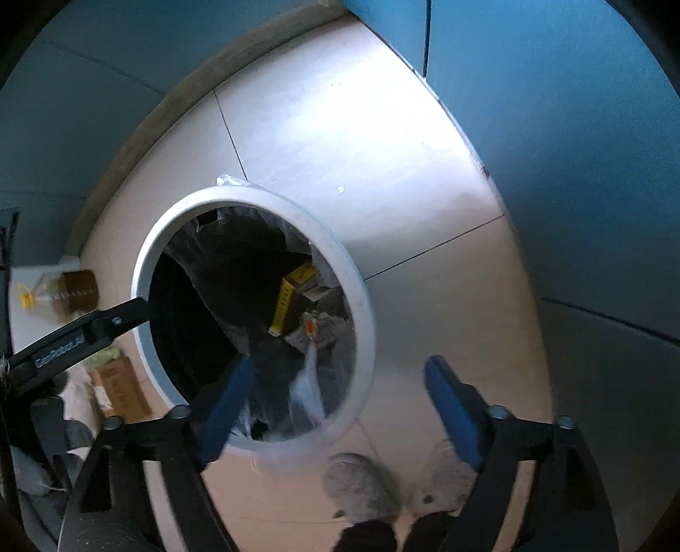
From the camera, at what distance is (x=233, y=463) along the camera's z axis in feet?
1.677

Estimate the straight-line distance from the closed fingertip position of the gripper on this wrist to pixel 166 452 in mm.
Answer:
95

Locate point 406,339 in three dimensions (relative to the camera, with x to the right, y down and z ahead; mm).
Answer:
(101, 80, 383)

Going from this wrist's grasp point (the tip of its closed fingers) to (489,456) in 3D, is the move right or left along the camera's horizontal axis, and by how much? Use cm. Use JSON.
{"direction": "right", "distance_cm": 4.1}

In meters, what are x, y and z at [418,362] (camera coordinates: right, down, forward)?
(0.122, 0.118, 0.382)

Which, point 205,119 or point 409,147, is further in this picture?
point 205,119

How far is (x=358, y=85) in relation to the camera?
353mm

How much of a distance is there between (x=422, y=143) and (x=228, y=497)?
99.4cm

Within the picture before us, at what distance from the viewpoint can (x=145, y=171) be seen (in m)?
0.496

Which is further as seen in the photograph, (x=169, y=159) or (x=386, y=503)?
(x=169, y=159)

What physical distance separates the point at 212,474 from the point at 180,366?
0.588m

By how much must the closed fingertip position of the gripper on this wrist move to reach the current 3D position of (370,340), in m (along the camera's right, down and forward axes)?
(0.015, -0.009, 0.003)

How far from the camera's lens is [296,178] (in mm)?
397

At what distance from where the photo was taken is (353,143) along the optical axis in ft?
1.210

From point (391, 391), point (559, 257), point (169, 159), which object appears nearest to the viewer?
point (559, 257)

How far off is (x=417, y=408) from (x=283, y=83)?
642mm

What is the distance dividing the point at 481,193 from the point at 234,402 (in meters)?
0.392

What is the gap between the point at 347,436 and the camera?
425 millimetres

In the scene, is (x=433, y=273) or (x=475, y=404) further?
(x=433, y=273)

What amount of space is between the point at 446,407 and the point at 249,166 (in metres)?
0.470

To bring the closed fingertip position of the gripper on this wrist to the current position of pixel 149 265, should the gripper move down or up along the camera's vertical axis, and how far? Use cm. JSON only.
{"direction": "up", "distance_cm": 5.5}

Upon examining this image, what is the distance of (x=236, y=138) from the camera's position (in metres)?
0.421

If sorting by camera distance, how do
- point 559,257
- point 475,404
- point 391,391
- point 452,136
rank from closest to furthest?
point 475,404 < point 559,257 < point 452,136 < point 391,391

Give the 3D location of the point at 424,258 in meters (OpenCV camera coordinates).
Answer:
(0.121, -0.040, 0.363)

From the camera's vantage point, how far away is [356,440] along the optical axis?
423mm

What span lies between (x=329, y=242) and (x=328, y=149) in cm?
31.6

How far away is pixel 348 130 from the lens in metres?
0.368
